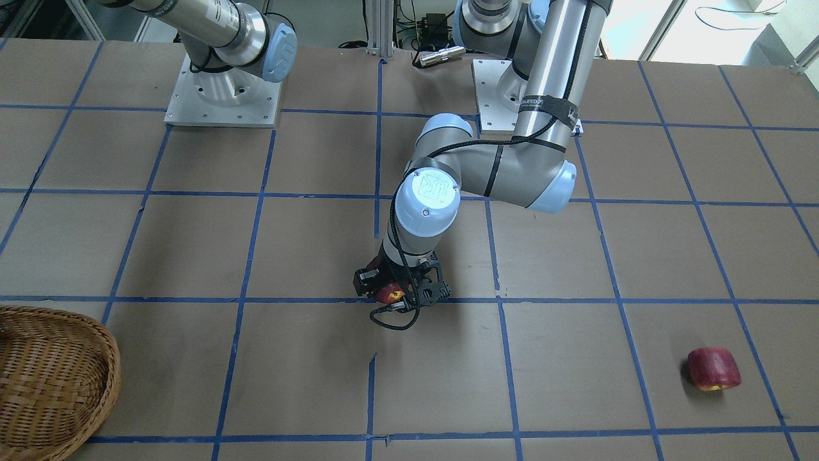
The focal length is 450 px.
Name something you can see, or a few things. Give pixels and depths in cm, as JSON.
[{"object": "aluminium frame post", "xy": [380, 12], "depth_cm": 108.7}]
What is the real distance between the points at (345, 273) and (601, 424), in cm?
52.9
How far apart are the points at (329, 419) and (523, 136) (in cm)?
54.3
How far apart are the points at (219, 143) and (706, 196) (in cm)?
112.2
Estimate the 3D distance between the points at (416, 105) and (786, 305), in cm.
89.2
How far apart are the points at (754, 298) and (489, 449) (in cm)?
62.4
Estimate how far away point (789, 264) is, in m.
0.94
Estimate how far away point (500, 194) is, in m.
0.61
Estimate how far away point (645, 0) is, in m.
2.80
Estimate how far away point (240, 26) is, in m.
0.79
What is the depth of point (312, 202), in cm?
95.7
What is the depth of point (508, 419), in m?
0.76
